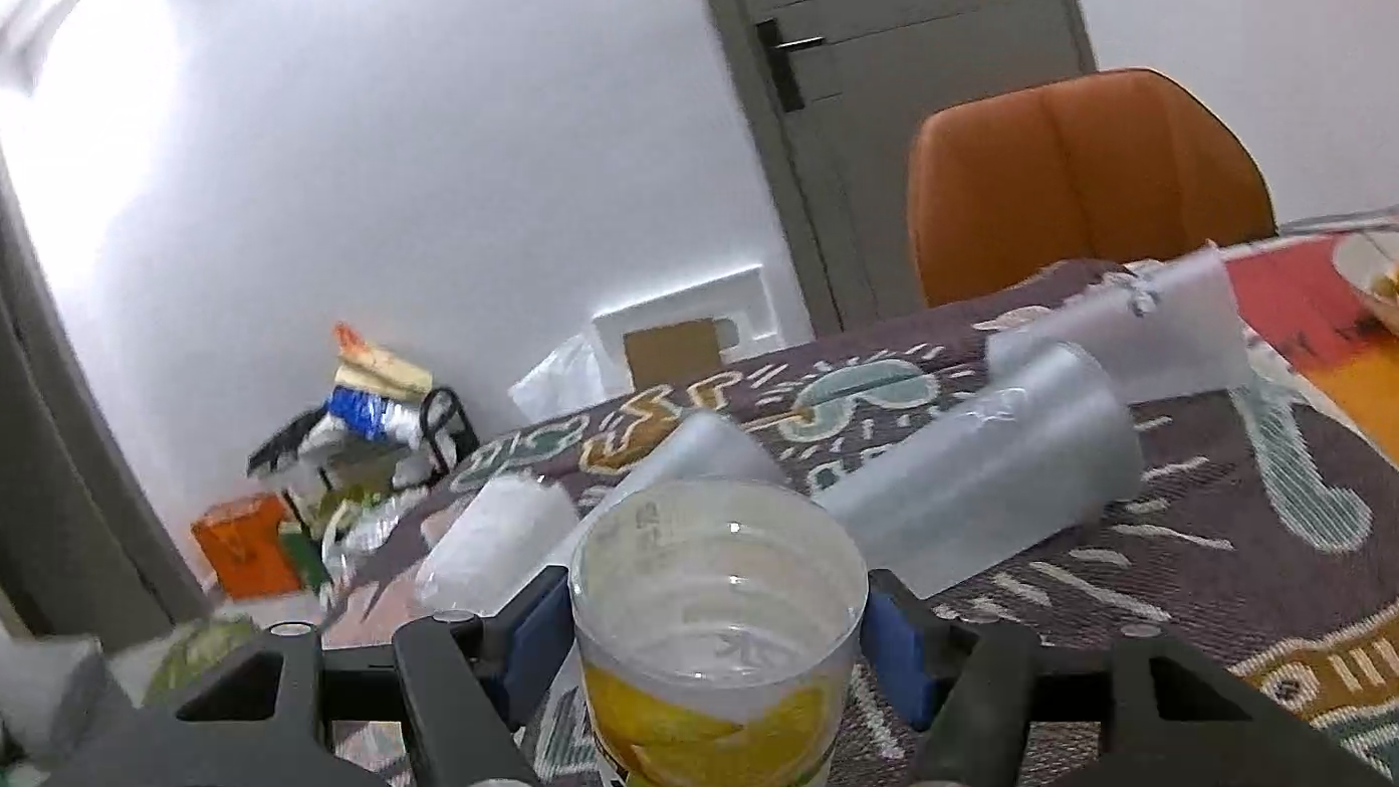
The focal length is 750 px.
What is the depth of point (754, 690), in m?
0.106
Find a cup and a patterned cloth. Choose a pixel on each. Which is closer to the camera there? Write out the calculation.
Cup: pixel (718, 599), depth ≈ 12.1 cm
Patterned cloth: pixel (1270, 536), depth ≈ 26.0 cm
Compare the depths: 12.1 < 26.0
Closer to the camera: cup
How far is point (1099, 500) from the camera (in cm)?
30.5
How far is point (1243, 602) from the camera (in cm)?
23.8
